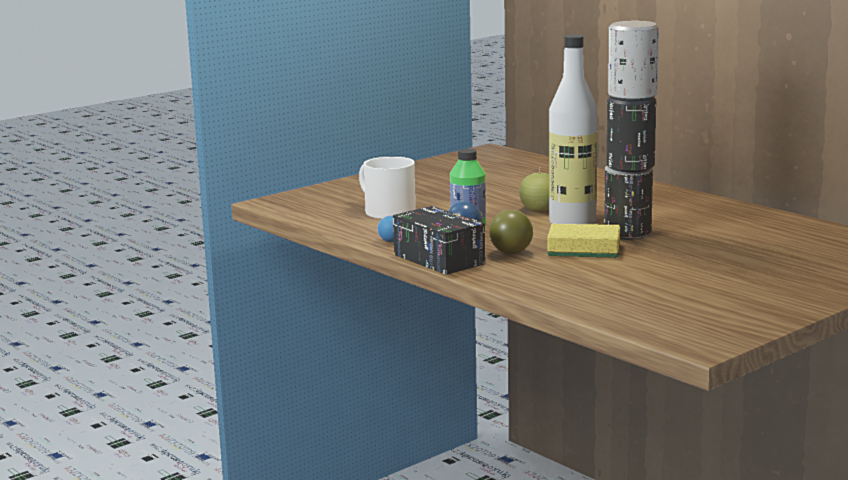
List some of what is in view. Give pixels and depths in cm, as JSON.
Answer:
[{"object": "sponge", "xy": [584, 240], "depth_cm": 207.6}, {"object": "can", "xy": [631, 134], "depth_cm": 209.8}]

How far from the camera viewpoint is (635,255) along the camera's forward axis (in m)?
2.085

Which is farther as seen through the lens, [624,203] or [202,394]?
[202,394]

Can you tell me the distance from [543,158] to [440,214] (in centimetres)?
62.0

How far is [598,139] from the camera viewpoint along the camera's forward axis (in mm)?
2645

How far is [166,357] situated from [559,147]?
167.9 centimetres

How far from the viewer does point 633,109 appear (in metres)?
2.086

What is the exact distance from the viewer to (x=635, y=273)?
6.582 ft

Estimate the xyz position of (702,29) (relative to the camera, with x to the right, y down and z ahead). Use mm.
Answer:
(481, -363, 2401)

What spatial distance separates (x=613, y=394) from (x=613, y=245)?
2.493 ft

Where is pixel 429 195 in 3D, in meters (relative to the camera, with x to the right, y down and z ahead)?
(0.010, -0.078, 2.437)

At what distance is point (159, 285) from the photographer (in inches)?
161.73

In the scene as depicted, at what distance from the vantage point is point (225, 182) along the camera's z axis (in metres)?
2.481

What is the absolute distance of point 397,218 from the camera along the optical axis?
209.1cm

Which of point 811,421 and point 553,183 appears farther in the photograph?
point 811,421

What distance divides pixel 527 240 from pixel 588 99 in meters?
0.265

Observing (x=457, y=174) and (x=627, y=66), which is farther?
(x=457, y=174)

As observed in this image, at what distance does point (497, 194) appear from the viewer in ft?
7.975
